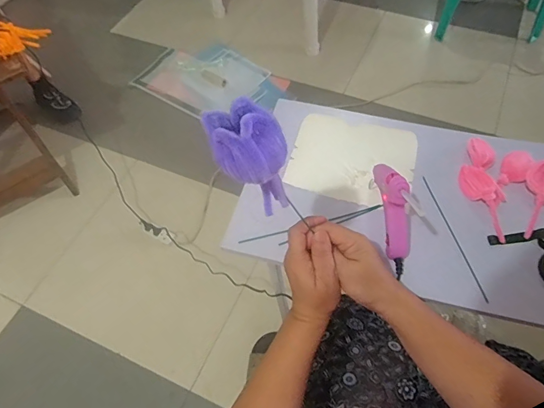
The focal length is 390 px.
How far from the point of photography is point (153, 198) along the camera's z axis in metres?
1.37

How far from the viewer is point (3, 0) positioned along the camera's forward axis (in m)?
1.95

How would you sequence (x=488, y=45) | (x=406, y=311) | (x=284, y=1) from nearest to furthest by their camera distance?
1. (x=406, y=311)
2. (x=488, y=45)
3. (x=284, y=1)

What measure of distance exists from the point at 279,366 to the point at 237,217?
0.629ft

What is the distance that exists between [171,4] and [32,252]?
1.24 meters

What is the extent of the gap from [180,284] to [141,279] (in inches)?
4.80

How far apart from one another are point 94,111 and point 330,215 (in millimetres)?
1401

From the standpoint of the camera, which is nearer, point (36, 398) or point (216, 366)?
point (216, 366)

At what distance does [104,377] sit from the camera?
120.5 centimetres

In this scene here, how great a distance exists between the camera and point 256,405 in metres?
0.41

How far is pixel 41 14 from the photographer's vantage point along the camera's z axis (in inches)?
77.40

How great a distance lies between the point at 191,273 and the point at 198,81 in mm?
824

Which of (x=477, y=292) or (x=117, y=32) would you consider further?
(x=117, y=32)

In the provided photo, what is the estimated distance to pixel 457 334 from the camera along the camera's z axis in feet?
1.35

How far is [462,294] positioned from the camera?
45.9cm

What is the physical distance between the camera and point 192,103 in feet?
5.20

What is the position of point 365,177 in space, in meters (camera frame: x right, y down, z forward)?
(0.134, -0.037, 0.549)

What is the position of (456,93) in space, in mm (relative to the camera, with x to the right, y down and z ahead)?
(689, -411, 1405)

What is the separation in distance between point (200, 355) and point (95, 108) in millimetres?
1098

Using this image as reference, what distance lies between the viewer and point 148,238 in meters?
1.26

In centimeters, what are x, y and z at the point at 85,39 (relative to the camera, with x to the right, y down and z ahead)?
(-84.6, -74.6, 181.4)

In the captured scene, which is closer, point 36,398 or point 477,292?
point 477,292

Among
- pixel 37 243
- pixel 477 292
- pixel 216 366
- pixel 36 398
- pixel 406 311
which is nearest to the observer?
pixel 406 311
